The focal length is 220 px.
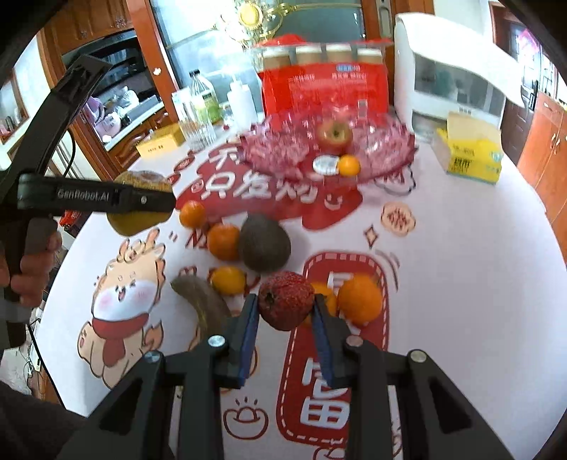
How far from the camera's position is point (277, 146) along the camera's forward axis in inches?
14.18

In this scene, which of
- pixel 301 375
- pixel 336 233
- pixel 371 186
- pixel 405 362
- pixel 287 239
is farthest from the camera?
pixel 371 186

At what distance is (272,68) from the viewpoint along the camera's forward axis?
1.086 ft

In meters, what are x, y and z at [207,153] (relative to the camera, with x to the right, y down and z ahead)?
(-0.183, -0.214, 0.458)

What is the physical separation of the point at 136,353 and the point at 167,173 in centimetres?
40.1

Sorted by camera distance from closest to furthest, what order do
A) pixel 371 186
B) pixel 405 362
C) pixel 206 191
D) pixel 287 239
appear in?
pixel 405 362
pixel 287 239
pixel 371 186
pixel 206 191

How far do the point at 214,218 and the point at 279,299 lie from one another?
0.796 feet

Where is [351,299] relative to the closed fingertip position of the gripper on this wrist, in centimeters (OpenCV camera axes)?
(5.5, 1.1, 4.5)

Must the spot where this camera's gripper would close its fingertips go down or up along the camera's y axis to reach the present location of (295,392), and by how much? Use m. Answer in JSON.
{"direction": "down", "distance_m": 0.100}

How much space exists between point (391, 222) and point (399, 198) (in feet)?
0.174

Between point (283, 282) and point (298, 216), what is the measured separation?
18.9cm

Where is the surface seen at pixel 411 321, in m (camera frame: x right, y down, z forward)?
(0.129, 0.079, 0.182)

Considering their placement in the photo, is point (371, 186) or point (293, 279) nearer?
point (293, 279)

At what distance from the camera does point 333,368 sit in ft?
0.223

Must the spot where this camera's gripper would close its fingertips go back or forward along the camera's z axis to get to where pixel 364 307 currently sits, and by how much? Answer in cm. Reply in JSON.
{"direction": "forward", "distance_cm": 4.0}

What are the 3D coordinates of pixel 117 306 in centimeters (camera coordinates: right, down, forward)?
(-25.5, 9.7, 24.7)

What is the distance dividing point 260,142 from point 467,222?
35.7cm

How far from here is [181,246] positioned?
0.294m

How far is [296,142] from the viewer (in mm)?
379

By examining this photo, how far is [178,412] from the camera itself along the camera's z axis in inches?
6.19

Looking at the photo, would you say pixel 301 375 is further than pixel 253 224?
No

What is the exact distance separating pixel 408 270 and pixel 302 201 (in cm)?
17.1

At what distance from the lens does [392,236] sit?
24.4 cm

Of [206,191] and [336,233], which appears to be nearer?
[336,233]

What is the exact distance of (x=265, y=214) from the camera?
301mm

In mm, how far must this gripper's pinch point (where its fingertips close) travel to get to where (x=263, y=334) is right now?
95

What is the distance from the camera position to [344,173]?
0.305 metres
